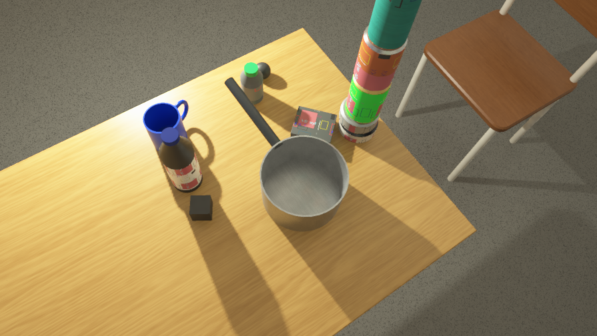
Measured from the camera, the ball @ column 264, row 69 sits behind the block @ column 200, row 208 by 15.7 centimetres.
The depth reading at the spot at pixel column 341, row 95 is 103.5 centimetres.
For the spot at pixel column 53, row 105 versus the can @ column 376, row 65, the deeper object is the spot at pixel column 53, row 105.
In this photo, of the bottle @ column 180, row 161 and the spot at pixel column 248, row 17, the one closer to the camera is the bottle @ column 180, row 161.
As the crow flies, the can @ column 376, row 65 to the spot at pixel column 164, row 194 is 49.0 centimetres.
